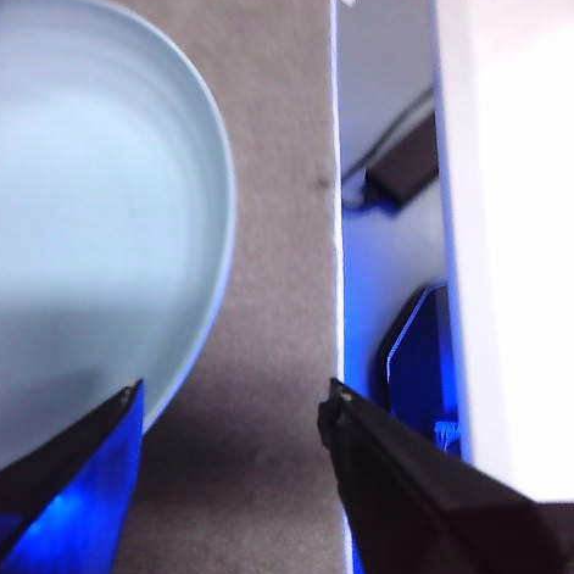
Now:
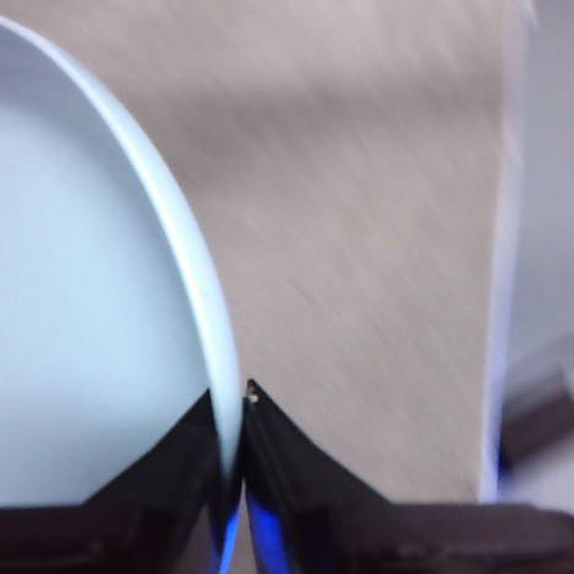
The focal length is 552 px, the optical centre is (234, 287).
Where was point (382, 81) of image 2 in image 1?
out of view
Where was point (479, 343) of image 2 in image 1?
[306, 34]
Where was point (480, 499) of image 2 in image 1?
[331, 199]
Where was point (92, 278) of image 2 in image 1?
out of view
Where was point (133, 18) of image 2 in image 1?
out of view
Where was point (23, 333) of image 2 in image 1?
out of view
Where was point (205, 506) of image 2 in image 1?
on the gripper
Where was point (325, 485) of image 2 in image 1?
on the gripper
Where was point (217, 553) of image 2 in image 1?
on the gripper
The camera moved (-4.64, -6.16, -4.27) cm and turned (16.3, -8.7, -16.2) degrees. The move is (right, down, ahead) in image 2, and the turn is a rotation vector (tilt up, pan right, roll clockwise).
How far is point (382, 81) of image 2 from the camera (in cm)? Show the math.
Same point in image 1: out of view, so can't triangulate
Estimated depth ≈ 50.8 cm
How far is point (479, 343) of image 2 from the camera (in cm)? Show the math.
Same point in image 1: (306, 34)
Lens distortion: small
Corrected for the turn = (306, 34) rotated by (-16.3, 8.7, 16.2) degrees = (428, 238)
Shift in y = 238 - 343 = -105 px
Pixels from centre = 238 - 287 = -49 px
Depth = (focal length * move down - pixels from centre * move ahead) / shift = (552 * (-6.16) - (-49) * (-4.27)) / (-105) = (-3400.32 - 209.23) / (-105) = -3609.55 / (-105) = 34.4 cm
